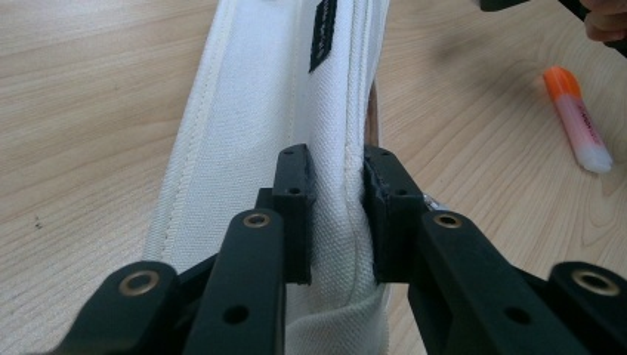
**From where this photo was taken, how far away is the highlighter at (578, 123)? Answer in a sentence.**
The distance between the camera and the highlighter at (578, 123) comes out to 289 mm.

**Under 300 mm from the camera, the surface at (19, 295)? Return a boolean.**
True

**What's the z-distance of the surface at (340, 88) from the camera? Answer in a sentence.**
The estimated depth of the surface at (340, 88) from the camera is 109 mm.

